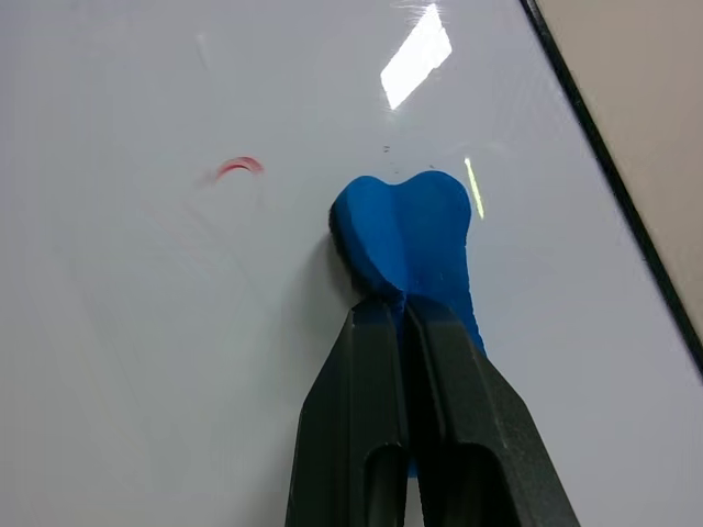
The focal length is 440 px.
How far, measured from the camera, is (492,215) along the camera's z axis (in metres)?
0.132

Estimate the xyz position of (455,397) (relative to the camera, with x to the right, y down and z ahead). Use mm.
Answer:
(16, 20, 64)

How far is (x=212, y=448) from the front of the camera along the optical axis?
0.334ft

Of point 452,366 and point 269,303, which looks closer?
point 452,366

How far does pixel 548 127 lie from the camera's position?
0.140 meters

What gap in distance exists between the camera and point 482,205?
133mm

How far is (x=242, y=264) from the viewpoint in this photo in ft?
0.376

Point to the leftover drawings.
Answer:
(252,163)

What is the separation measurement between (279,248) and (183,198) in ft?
0.098

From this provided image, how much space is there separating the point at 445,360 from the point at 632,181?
4.49 inches

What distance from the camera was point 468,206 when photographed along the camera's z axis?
0.375 ft

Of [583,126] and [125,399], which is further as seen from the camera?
[583,126]

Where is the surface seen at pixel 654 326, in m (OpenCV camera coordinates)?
(0.091, 0.019, 0.127)

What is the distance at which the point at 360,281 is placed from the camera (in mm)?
104

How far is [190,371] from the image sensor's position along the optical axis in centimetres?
10.5

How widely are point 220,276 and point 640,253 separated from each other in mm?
125

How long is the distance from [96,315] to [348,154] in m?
0.081

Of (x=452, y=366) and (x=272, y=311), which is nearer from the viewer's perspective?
(x=452, y=366)
